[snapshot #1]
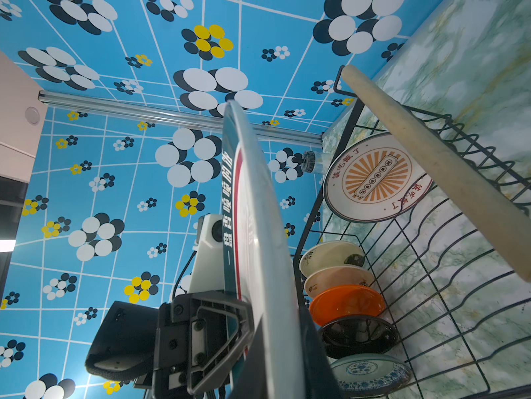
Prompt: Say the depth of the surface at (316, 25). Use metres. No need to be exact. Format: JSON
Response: {"answer_m": 0.45}

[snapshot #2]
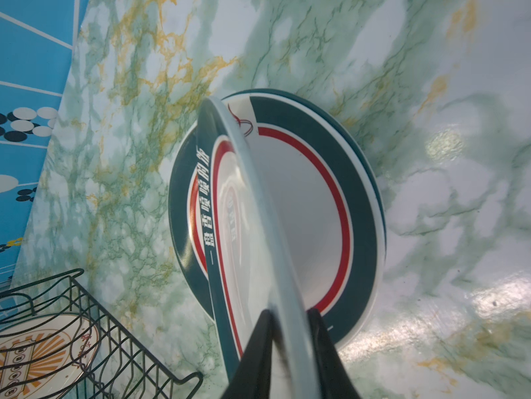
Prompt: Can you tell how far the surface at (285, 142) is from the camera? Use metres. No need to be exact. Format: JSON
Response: {"answer_m": 0.14}

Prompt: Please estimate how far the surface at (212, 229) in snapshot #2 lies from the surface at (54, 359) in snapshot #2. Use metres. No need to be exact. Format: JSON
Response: {"answer_m": 0.42}

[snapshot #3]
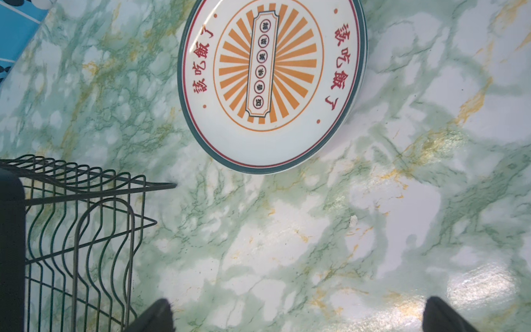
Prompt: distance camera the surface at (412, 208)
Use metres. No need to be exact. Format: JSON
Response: {"answer_m": 0.20}

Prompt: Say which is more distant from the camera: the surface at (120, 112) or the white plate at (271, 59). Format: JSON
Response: {"answer": "surface at (120, 112)"}

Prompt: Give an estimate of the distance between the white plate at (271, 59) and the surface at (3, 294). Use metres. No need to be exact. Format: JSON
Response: {"answer_m": 0.25}

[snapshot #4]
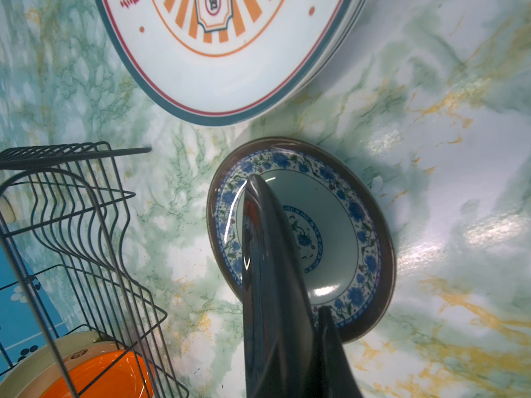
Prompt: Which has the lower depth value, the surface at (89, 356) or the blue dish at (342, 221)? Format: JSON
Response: {"answer": "blue dish at (342, 221)"}

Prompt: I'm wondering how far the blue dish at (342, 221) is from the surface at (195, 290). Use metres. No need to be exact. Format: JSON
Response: {"answer_m": 0.21}

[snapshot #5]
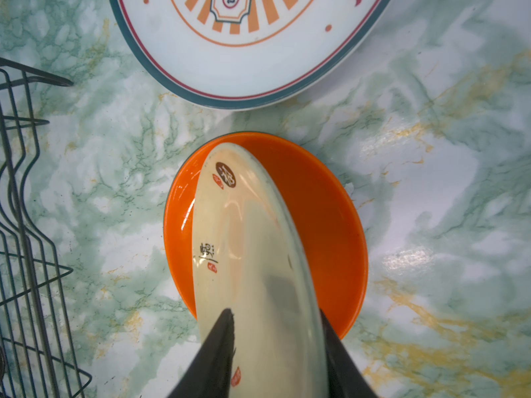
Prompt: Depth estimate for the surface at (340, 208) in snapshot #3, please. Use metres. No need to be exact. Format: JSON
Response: {"answer_m": 0.23}

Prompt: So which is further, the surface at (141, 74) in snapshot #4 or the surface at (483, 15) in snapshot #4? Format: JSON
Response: {"answer": "surface at (141, 74) in snapshot #4"}

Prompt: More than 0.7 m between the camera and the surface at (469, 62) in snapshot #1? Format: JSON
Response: {"answer": false}

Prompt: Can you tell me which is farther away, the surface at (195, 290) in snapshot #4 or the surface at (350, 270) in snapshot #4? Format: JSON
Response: {"answer": "surface at (195, 290) in snapshot #4"}

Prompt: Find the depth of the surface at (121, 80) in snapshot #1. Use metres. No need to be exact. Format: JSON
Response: {"answer_m": 0.68}

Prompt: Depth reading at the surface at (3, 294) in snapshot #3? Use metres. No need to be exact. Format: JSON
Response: {"answer_m": 0.19}

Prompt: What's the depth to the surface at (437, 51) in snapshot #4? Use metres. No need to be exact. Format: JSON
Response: {"answer_m": 0.09}

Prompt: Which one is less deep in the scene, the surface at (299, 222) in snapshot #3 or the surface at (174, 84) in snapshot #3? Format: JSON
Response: {"answer": "surface at (299, 222) in snapshot #3"}

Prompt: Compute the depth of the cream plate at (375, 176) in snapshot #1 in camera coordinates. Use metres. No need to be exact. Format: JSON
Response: {"answer_m": 0.36}

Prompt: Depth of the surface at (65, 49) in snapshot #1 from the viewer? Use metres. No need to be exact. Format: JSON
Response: {"answer_m": 0.59}

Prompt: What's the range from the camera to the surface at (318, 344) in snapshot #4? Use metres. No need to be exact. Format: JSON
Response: {"answer_m": 0.08}

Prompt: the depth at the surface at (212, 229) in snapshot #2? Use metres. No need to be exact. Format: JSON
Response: {"answer_m": 0.17}

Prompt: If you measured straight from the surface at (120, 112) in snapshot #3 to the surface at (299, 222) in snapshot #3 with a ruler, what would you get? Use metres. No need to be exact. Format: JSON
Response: {"answer_m": 0.29}

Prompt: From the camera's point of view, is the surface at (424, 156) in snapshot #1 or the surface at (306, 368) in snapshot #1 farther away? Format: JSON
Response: {"answer": "surface at (424, 156) in snapshot #1"}

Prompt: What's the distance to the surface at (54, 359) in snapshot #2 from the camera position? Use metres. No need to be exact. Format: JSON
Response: {"answer_m": 0.39}

